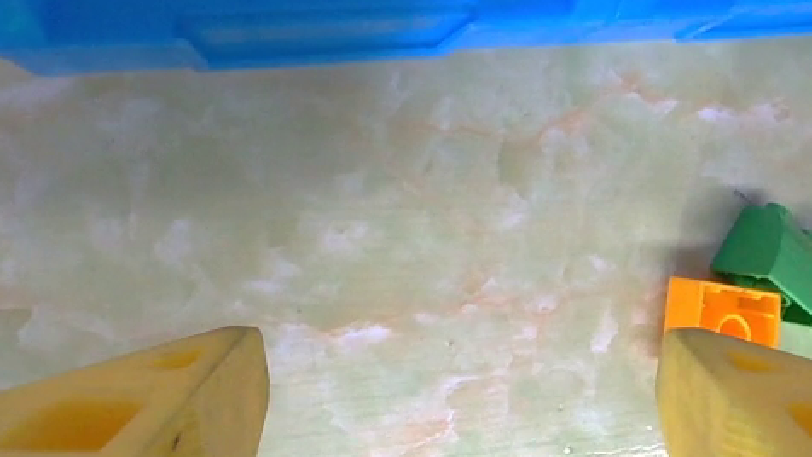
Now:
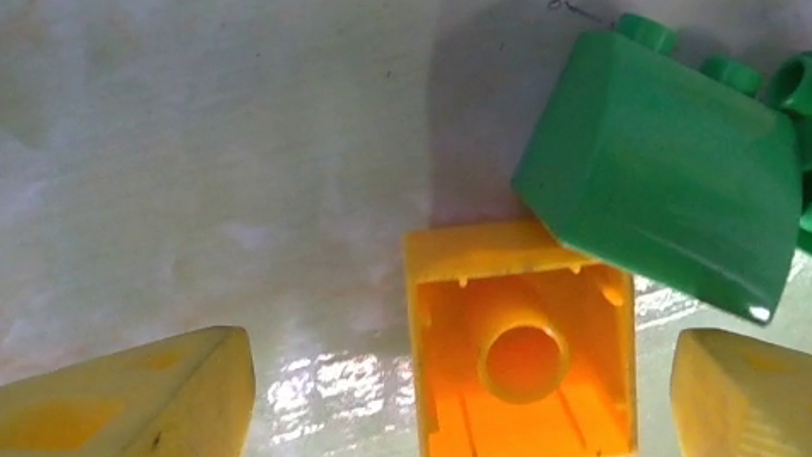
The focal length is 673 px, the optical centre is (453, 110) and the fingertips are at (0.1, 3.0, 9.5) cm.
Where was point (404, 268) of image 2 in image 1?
[659, 297]
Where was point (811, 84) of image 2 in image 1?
out of view
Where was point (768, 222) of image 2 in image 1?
out of view
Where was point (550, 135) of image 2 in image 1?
[737, 245]
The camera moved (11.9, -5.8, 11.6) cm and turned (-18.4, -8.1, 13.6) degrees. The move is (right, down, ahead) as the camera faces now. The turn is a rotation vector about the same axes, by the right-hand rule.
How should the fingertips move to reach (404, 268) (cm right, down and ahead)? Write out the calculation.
In image 1: (659, 297)
Lens distortion: small
Corrected for the turn = (659, 297) rotated by (18.4, 8.1, -13.6) degrees = (776, 16)
Shift in x = 776 - 404 = 372 px
Pixels from centre = 776 - 453 = 323 px
Depth = (focal length * move right - pixels from centre * move ahead) / shift = (673 * 11.9 - 323 * 11.6) / 372 = (8008.7 - 3746.8) / 372 = 4261.9 / 372 = 11.5 cm
Right of the camera = (x - centre x) * depth / focal length = (404 - 453) * 11.5 / 673 = -0.8 cm
Down from the camera = (y - centre y) * depth / focal length = (268 - 110) * 11.5 / 673 = 2.7 cm
Offset = (right, down, depth) - fingertips = (-0.8, 2.7, 11.5) - (0.1, 3.0, 9.5) = (-0.9, -0.3, 2.0) cm
Between the fingers? no
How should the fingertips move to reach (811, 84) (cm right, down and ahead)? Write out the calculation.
In image 1: out of view, so can't triangulate
Depth: about 10.4 cm
Right of the camera = (x - centre x) * depth / focal length = (811 - 453) * 10.4 / 673 = 5.5 cm
Down from the camera = (y - centre y) * depth / focal length = (84 - 110) * 10.4 / 673 = -0.4 cm
Offset = (right, down, depth) - fingertips = (5.5, -0.4, 10.4) - (0.1, 3.0, 9.5) = (5.4, -3.4, 0.9) cm
Between the fingers? no
